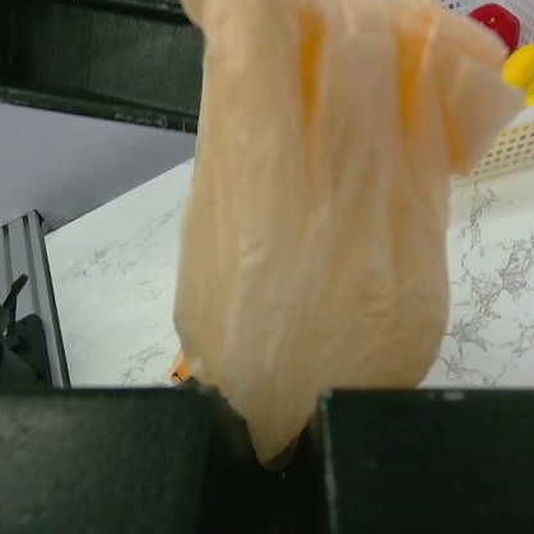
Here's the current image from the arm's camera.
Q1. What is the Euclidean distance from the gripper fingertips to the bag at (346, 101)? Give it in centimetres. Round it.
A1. Looks like 9 cm.

